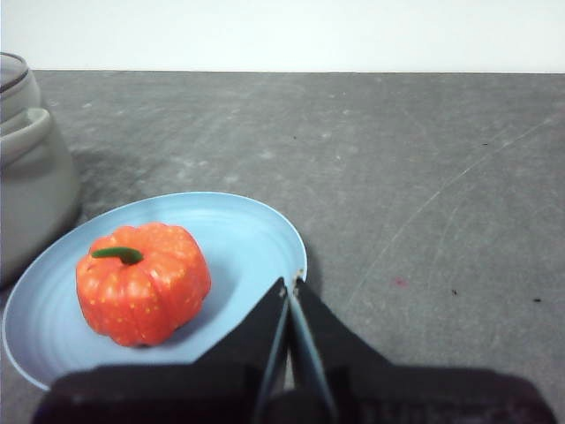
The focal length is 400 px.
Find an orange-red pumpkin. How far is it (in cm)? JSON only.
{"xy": [141, 282], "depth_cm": 22.9}
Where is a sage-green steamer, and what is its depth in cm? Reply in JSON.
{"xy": [26, 176], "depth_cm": 28.1}
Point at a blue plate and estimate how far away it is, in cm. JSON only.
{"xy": [247, 234], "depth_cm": 33.7}
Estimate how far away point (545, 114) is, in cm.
51.4
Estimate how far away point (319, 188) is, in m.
0.402
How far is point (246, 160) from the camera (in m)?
0.464
